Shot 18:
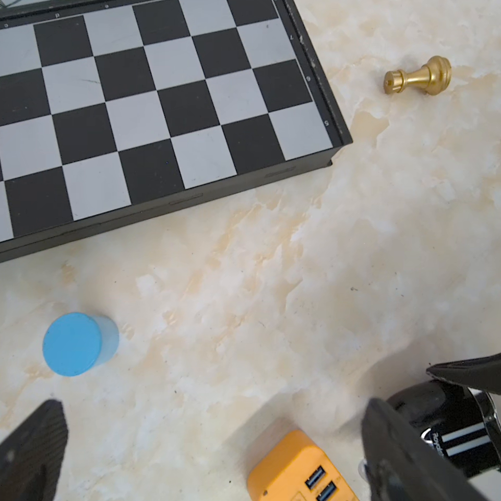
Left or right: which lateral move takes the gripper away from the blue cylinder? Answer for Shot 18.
right
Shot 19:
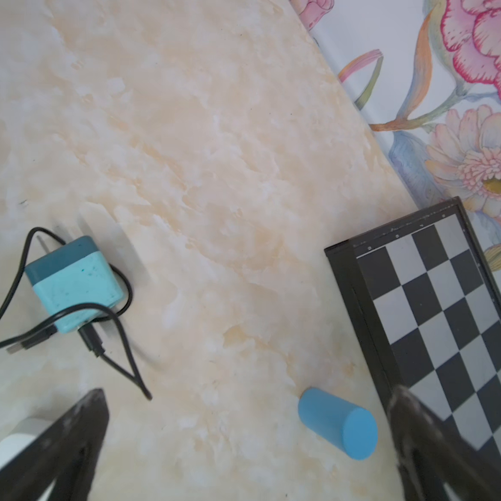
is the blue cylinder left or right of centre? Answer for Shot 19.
right
